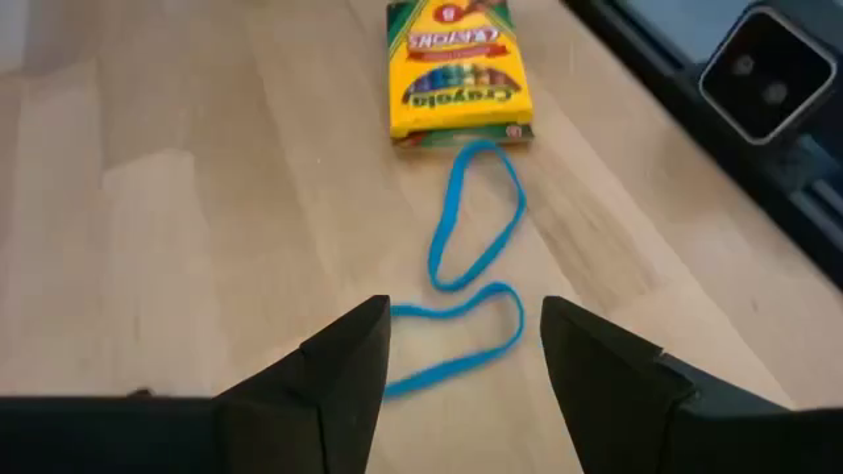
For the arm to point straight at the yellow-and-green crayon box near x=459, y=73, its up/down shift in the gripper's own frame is 2.4 inches up.
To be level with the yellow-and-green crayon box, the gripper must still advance 5.7 inches.
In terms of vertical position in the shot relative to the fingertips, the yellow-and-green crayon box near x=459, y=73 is further up.
